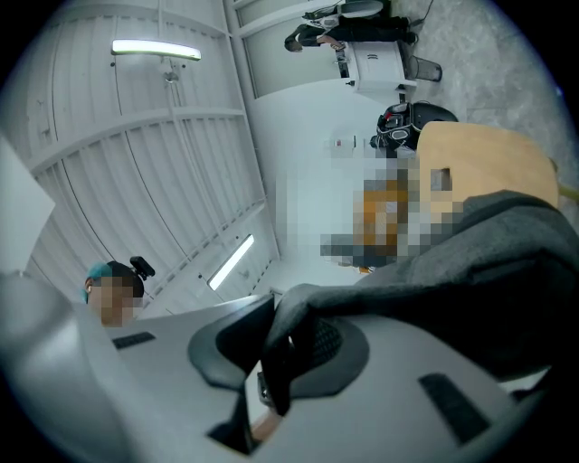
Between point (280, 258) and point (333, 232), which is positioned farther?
point (280, 258)

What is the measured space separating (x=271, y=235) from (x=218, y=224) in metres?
1.62

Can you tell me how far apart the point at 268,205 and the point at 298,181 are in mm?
922

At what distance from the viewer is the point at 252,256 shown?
3116 millimetres

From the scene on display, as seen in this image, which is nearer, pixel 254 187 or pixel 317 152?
pixel 317 152

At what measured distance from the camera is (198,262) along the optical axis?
168.0 centimetres

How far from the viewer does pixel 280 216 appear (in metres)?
3.18

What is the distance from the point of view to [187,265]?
1616 mm

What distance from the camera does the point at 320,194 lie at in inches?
97.03

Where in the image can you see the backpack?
(493, 270)

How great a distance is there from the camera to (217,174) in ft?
6.39

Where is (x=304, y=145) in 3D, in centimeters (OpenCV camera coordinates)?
(35.4, -144.2, 204.8)

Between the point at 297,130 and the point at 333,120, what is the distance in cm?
59.9

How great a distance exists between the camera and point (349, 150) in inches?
66.13

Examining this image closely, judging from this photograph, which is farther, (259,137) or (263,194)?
(263,194)

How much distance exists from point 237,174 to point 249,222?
101.5cm

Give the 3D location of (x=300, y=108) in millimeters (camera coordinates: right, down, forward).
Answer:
(276, -1936, 1707)

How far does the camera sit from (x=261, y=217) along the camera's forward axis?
324.0 centimetres
